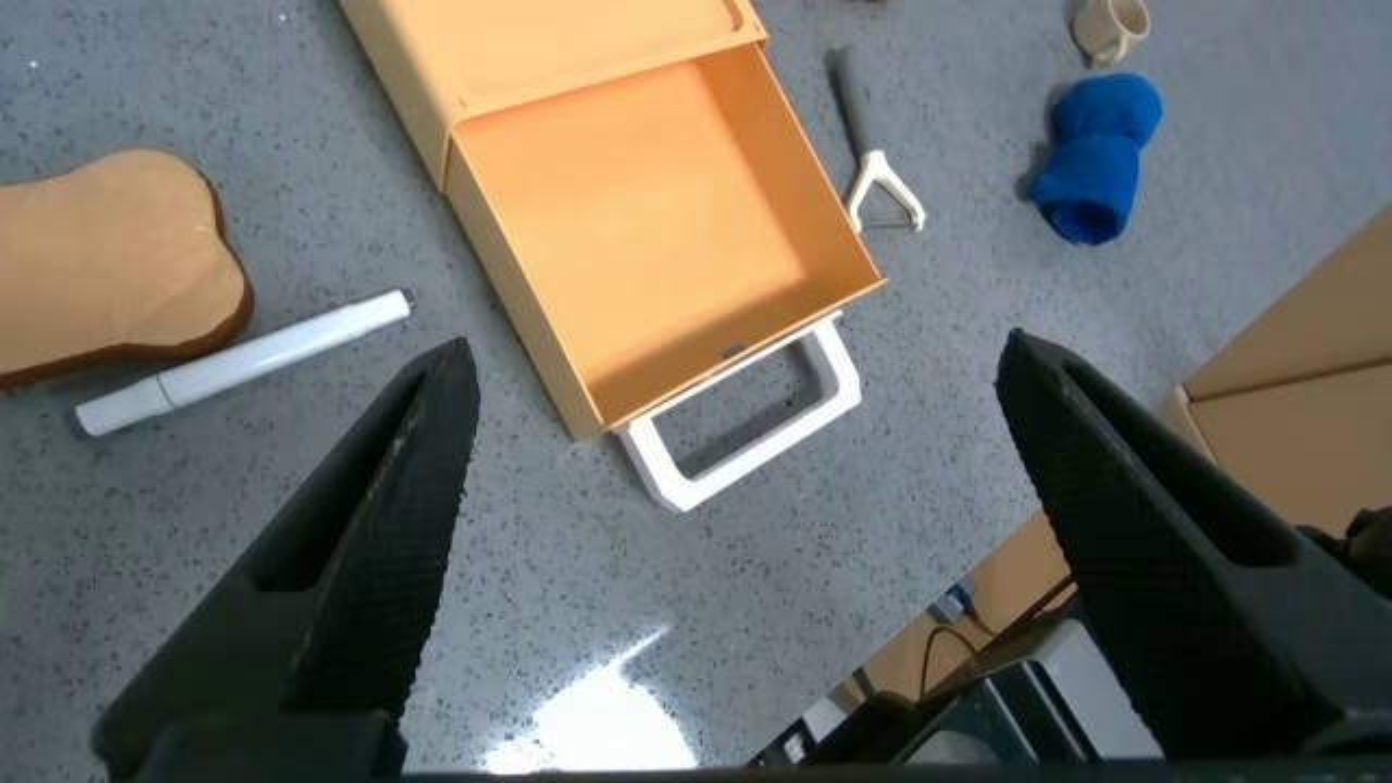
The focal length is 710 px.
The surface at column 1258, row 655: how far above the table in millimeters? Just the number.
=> 330
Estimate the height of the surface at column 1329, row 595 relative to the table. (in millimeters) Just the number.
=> 332
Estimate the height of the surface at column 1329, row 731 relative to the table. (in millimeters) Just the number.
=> 335
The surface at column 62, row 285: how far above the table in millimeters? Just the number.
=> 22
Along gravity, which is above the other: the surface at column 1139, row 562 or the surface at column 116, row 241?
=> surface at column 1139, row 562
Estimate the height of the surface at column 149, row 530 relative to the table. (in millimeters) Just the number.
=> 0
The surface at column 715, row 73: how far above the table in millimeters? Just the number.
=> 27
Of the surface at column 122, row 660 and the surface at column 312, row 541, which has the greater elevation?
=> surface at column 312, row 541
